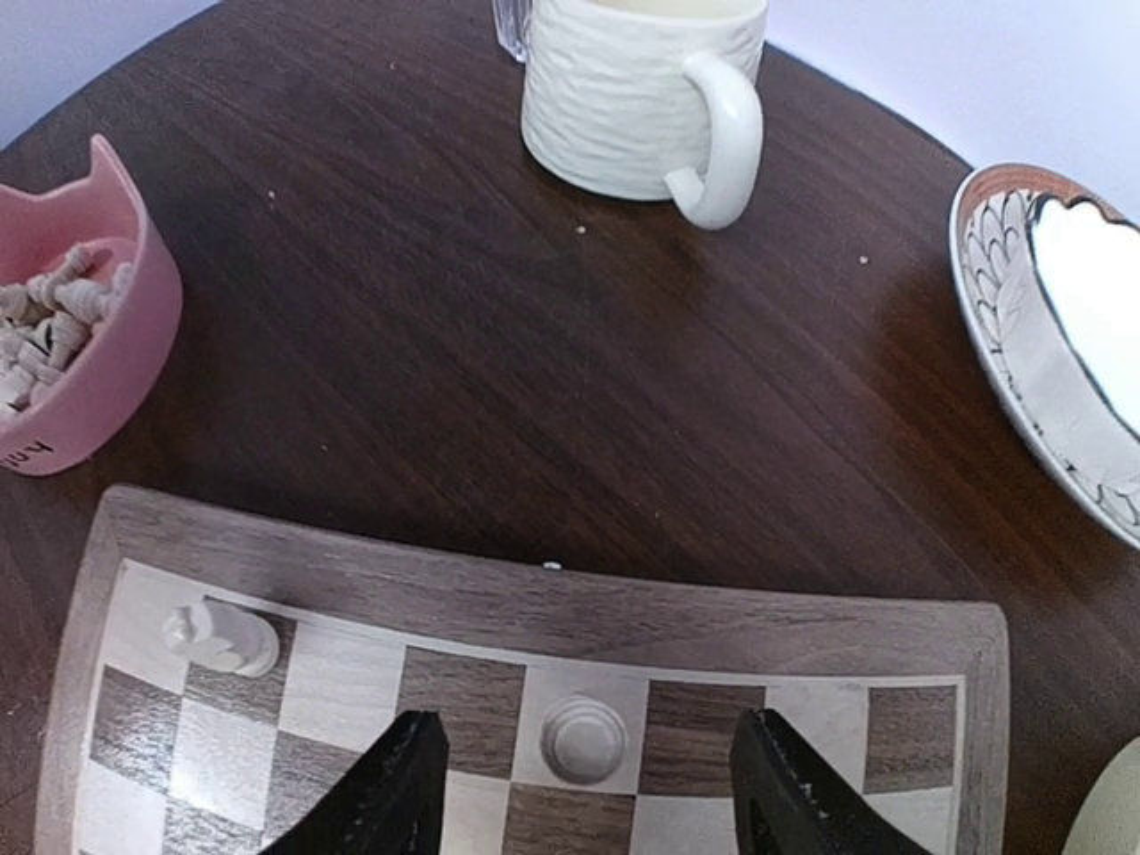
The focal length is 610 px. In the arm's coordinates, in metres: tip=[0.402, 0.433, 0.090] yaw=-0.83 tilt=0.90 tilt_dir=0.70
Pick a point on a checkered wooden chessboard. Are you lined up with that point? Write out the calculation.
Checkered wooden chessboard: pixel (207, 761)
Where the gripper would land if lowered straight down: (579, 738)
Offset right in the image ≈ -0.098 m
Offset up in the image ≈ -0.016 m
Image right, in the arm's axes = (cos(yaw), sin(yaw)) = (cos(-0.83), sin(-0.83)) = (0.675, -0.738)
Image up, in the arm's axes = (-sin(yaw), cos(yaw)) = (0.738, 0.675)
Move = offset right * image right + offset up * image up = -0.098 * (0.675, -0.738) + (-0.016) * (0.738, 0.675) = (-0.078, 0.062) m
New position = tip + move = (0.402, 0.433) + (-0.078, 0.062) = (0.324, 0.495) m
Distance to move = sqrt((-0.078)^2 + 0.062^2) = 0.100 m
Lined up (within 0.02 m)? 0.100 >= 0.02, so no
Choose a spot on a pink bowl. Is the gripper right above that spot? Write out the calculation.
Pink bowl: pixel (97, 212)
Where the gripper would land if lowered straight down: (579, 738)
Offset right in the image ≈ -0.216 m
Offset up in the image ≈ 0.185 m
Image right, in the arm's axes = (cos(yaw), sin(yaw)) = (cos(-0.83), sin(-0.83)) = (0.675, -0.738)
Image up, in the arm's axes = (-sin(yaw), cos(yaw)) = (0.738, 0.675)
Move = offset right * image right + offset up * image up = -0.216 * (0.675, -0.738) + 0.185 * (0.738, 0.675) = (-0.009, 0.284) m
New position = tip + move = (0.402, 0.433) + (-0.009, 0.284) = (0.393, 0.717) m
Distance to move = sqrt((-0.009)^2 + 0.284^2) = 0.284 m
Lined up (within 0.02 m)? 0.284 >= 0.02, so no
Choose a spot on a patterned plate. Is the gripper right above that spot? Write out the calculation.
Patterned plate: pixel (994, 195)
Where the gripper would land if lowered straight down: (579, 738)
Offset right in the image ≈ 0.200 m
Offset up in the image ≈ 0.205 m
Image right, in the arm's axes = (cos(yaw), sin(yaw)) = (cos(-0.83), sin(-0.83)) = (0.675, -0.738)
Image up, in the arm's axes = (-sin(yaw), cos(yaw)) = (0.738, 0.675)
Move = offset right * image right + offset up * image up = 0.200 * (0.675, -0.738) + 0.205 * (0.738, 0.675) = (0.286, -0.009) m
New position = tip + move = (0.402, 0.433) + (0.286, -0.009) = (0.688, 0.424) m
Distance to move = sqrt(0.286^2 + (-0.009)^2) = 0.286 m
Lined up (within 0.02 m)? 0.286 >= 0.02, so no
